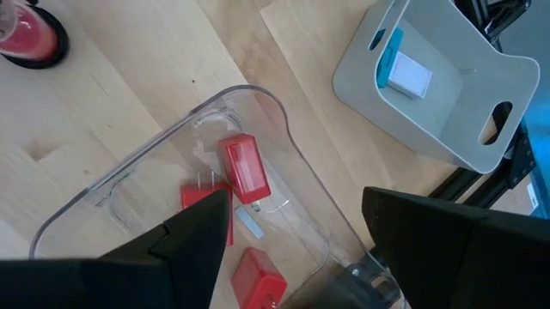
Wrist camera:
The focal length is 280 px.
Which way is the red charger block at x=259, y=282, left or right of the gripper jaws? left
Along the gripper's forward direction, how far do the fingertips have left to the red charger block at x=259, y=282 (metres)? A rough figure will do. roughly 0.10 m
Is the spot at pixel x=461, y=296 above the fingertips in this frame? no
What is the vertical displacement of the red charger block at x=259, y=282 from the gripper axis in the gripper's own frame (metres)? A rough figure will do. 0.14 m down
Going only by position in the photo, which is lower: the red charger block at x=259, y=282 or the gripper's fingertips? the red charger block at x=259, y=282
